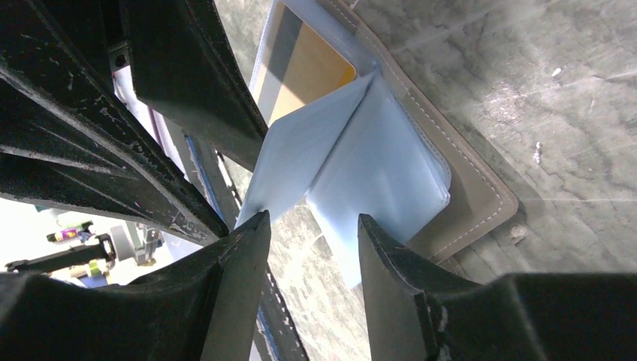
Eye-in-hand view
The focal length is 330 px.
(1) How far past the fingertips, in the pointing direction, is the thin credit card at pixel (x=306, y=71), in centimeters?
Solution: 5.8
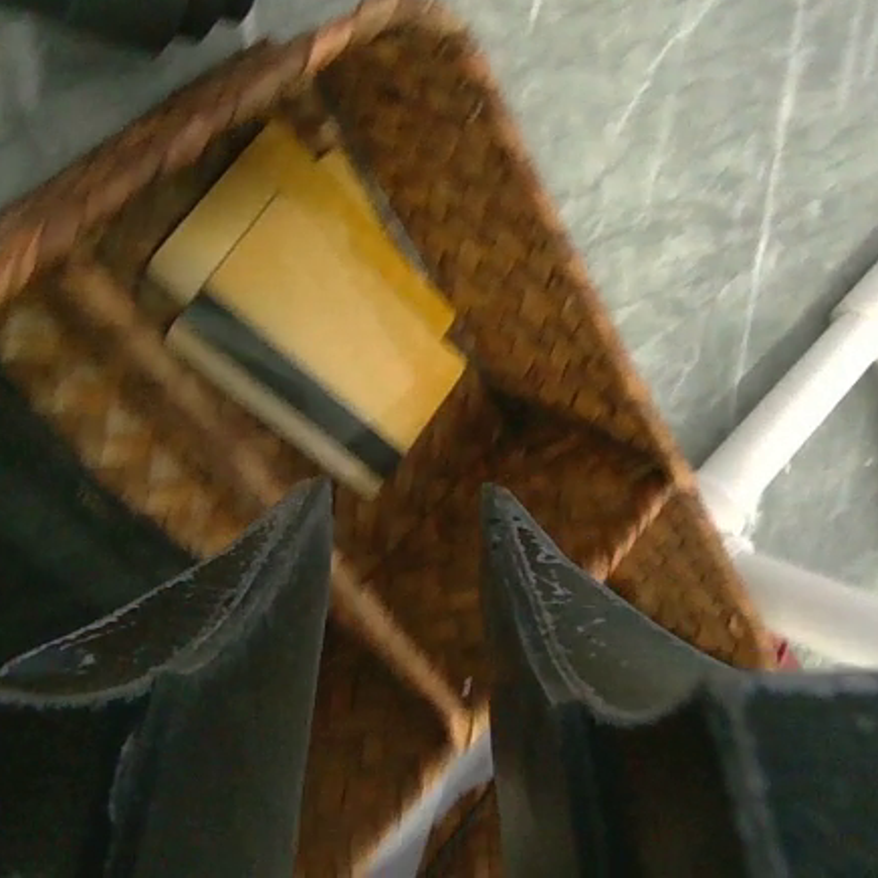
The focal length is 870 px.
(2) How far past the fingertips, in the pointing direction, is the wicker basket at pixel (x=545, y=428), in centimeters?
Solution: 9.6
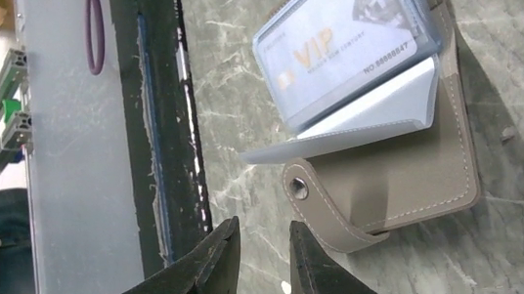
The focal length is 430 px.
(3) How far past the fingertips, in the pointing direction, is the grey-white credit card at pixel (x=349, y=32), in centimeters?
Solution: 10.5
